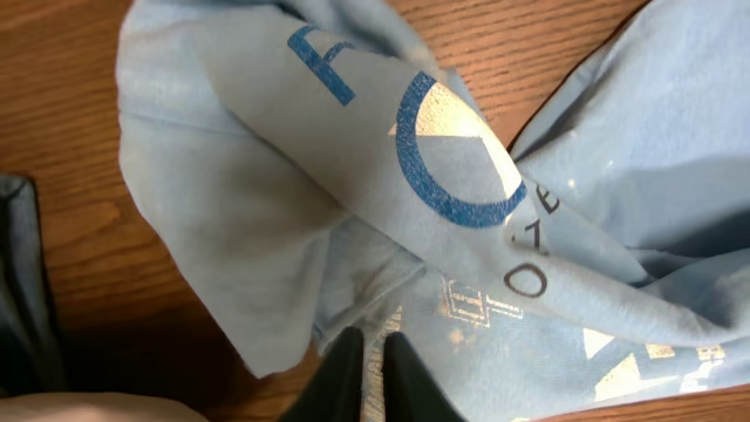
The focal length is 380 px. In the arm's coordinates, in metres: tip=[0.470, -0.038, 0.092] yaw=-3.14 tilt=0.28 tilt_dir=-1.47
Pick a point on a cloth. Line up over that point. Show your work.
Cloth: at (577, 303)
Where the gripper would land: (378, 258)
Offset right in the image ≈ 0.071 m
Offset up in the image ≈ -0.005 m
Image right, in the arm's axes = (cos(yaw), sin(yaw)) = (cos(-3.14), sin(-3.14)) = (-1.000, -0.002)
Image up, in the arm's axes = (-sin(yaw), cos(yaw)) = (0.002, -1.000)
Move = offset right × image right + offset up × image up = 0.071 × (-1.000, -0.002) + (-0.005) × (0.002, -1.000) = (-0.071, 0.005) m
Target = tip + move = (0.470, -0.038) + (-0.071, 0.005) = (0.399, -0.033) m
Length of the move = √((-0.071)² + 0.005²) = 0.071 m
Already lined up (within 0.02 m)? 0.071 ≥ 0.02, so no
